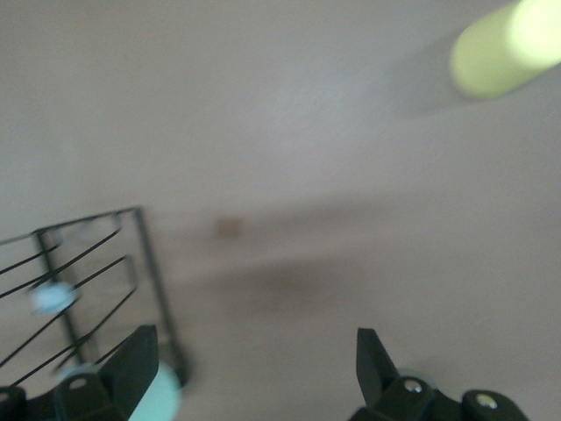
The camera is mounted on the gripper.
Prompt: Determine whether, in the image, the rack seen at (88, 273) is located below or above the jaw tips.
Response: above

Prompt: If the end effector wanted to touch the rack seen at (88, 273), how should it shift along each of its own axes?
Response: 8.7 inches to the left; 1.7 inches down; 9.5 inches forward

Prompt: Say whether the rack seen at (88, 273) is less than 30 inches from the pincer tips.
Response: yes

